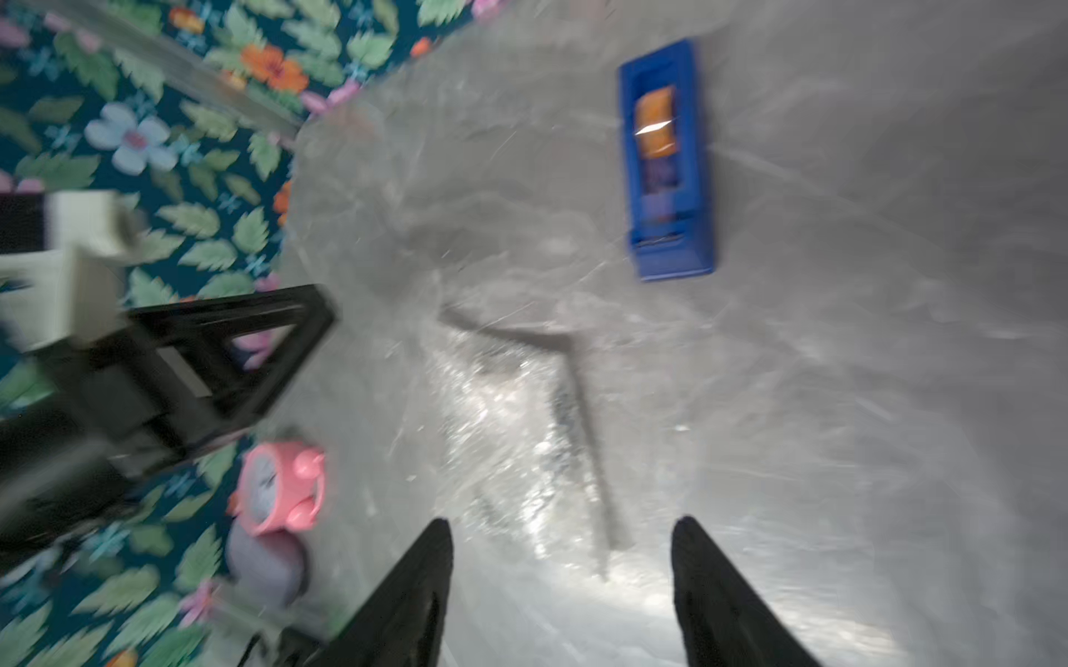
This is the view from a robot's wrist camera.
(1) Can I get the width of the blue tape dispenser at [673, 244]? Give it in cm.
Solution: About 5 centimetres.
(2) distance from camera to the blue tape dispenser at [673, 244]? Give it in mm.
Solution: Roughly 262 millimetres.
